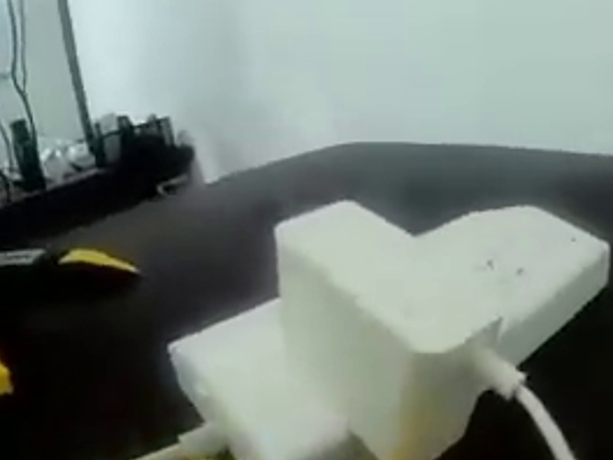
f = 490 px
The surface at [583, 356] vs the surface at [335, 247]: how much deeper into the scene is the first in cm? Answer in JSON.
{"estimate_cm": 5.0}
Camera distance of the surface at [609, 98] in cm? Answer in JSON.
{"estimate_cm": 49.3}
Give me the range from the camera to the surface at [84, 89]. Use cm. Answer in JSON.
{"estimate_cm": 229.2}
Which has the larger depth value, the surface at [335, 279] or the surface at [54, 198]? Answer in JSON.
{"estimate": "surface at [54, 198]"}
How far off is the surface at [233, 275] from whoever took this picture in cm? Answer in JSON.
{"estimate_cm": 33.5}
